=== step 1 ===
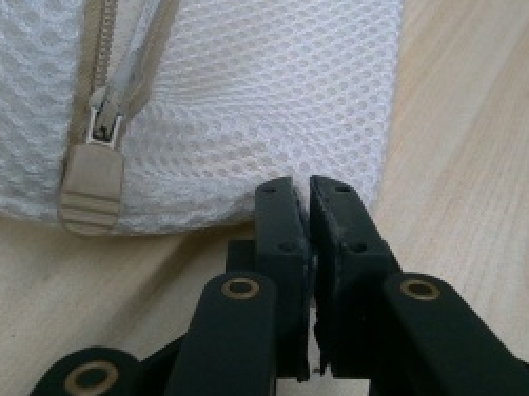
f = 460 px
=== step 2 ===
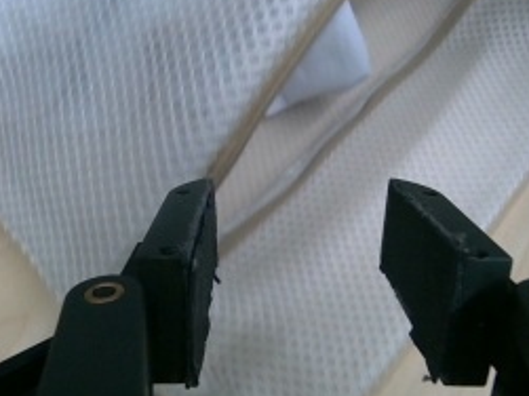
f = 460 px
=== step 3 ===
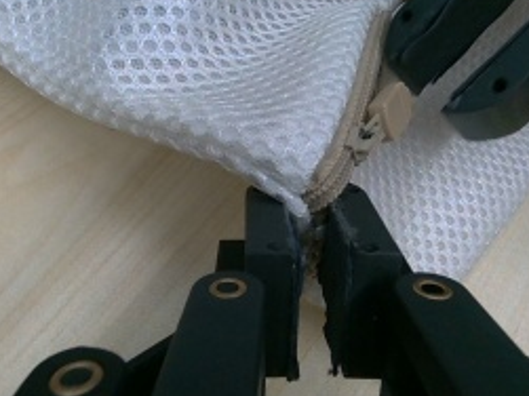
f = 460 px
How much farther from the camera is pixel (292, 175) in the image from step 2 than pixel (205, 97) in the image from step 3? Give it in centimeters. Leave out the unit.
9.6
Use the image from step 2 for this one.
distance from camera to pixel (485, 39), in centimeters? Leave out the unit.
23.8
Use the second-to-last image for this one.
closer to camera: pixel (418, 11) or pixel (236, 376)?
pixel (236, 376)
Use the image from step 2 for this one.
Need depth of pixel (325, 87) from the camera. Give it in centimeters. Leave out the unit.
20.4
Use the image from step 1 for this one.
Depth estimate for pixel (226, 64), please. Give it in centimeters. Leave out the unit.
11.7
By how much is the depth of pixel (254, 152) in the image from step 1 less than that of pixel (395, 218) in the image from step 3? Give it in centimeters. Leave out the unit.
2.0
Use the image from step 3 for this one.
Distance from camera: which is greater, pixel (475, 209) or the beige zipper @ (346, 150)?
pixel (475, 209)
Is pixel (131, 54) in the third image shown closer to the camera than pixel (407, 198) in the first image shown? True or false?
true
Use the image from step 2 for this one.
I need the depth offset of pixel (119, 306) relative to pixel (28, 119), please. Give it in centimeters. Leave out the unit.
-10.1
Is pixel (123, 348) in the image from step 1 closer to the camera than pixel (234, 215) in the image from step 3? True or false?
true
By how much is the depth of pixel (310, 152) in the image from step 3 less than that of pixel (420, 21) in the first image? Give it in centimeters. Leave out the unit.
6.4
